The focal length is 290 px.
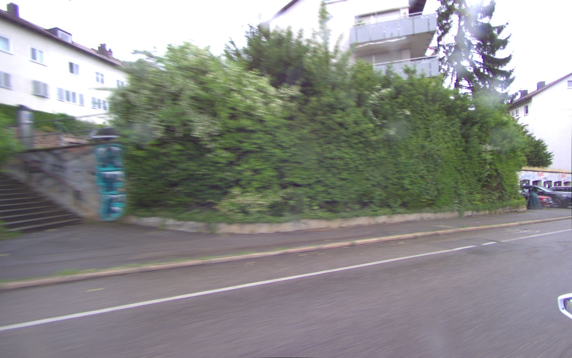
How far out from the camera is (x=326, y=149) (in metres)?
9.93

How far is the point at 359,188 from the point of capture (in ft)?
34.4

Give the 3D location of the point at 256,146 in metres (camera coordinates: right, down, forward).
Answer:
(-0.96, -1.01, 8.99)

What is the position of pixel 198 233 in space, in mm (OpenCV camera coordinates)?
(-2536, 1427, 8291)

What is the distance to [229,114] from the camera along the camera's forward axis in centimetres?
920

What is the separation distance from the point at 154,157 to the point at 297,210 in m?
4.53

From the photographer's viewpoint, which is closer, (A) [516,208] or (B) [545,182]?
(A) [516,208]

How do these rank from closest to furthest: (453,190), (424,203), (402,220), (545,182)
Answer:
(402,220) → (424,203) → (453,190) → (545,182)

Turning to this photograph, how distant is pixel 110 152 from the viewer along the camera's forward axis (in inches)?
361

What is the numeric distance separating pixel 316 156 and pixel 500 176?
12.2 m

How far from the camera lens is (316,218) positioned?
964 centimetres

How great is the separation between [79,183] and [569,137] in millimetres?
56367

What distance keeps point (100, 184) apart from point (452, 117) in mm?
14705

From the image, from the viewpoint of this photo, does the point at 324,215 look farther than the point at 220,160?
Yes

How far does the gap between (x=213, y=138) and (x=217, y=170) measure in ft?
2.93

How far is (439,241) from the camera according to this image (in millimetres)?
7750

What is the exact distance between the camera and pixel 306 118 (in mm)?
9757

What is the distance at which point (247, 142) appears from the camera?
8.64 m

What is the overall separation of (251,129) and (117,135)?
4.69m

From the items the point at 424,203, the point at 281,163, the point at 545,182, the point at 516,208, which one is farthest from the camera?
the point at 545,182

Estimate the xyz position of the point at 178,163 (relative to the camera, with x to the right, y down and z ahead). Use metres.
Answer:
(-3.20, -0.48, 8.50)

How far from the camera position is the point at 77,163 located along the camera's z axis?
9521 millimetres
